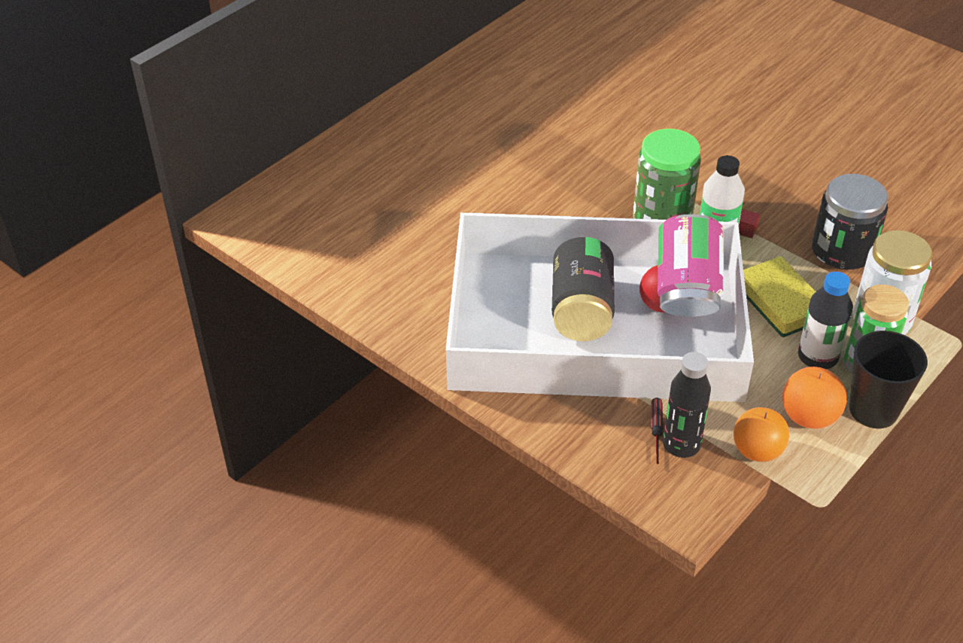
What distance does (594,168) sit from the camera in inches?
78.54

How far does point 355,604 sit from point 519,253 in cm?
69.4

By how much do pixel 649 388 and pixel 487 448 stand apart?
2.543ft

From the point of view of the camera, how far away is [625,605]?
7.076 ft

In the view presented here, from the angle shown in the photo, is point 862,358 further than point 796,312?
No

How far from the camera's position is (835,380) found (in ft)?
5.25

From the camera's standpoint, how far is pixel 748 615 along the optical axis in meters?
2.14

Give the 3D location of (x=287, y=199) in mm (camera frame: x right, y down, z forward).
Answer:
(-288, -181, 1948)

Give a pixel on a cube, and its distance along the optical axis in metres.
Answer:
(748,223), 1.864 metres

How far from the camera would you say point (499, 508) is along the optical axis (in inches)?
90.38

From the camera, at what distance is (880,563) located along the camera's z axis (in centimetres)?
221.0

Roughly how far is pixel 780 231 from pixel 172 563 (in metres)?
1.15

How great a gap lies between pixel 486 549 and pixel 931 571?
748mm

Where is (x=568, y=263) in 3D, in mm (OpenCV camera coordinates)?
(115, -77, 1731)

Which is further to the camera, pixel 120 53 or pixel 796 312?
pixel 120 53

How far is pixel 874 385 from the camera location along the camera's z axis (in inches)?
61.76

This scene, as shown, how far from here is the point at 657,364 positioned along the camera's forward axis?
1.62 meters

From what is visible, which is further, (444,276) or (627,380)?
(444,276)
